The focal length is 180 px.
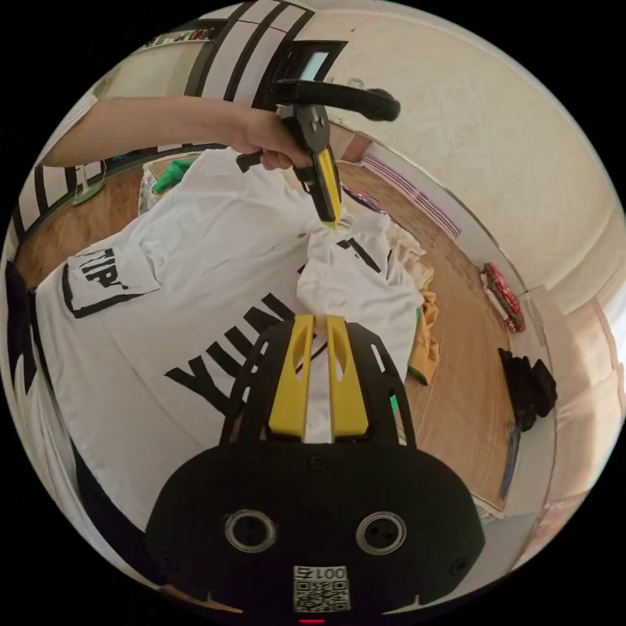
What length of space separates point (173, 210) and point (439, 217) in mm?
2108

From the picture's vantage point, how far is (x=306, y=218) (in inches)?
14.51

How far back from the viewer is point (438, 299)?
608mm

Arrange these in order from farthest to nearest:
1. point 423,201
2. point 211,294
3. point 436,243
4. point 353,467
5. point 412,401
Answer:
point 423,201 → point 436,243 → point 412,401 → point 211,294 → point 353,467

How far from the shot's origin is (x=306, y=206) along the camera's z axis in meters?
0.391

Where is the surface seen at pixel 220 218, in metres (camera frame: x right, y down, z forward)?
(-0.158, -0.164, 0.255)

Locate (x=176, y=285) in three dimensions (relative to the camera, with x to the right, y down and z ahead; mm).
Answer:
(-200, -45, 218)

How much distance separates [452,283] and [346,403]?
1.036m

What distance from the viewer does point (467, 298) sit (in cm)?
81.0

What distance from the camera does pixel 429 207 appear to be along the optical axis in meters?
1.449

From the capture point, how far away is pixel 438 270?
2.560 feet

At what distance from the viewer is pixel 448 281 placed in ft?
2.546

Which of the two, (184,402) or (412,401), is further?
(412,401)

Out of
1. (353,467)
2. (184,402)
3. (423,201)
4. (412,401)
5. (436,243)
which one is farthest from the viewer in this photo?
(423,201)

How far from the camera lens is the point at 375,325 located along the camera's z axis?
0.271 meters

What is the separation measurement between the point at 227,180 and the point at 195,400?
14.90 inches

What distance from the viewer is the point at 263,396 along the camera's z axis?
0.067m

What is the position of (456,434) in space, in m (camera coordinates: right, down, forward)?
(0.374, 0.310, 0.333)

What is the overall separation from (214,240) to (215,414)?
241mm

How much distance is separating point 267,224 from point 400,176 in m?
2.001

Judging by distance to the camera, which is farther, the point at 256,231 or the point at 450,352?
the point at 450,352

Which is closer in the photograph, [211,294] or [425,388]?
[211,294]

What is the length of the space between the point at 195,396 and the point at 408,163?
2.314 m
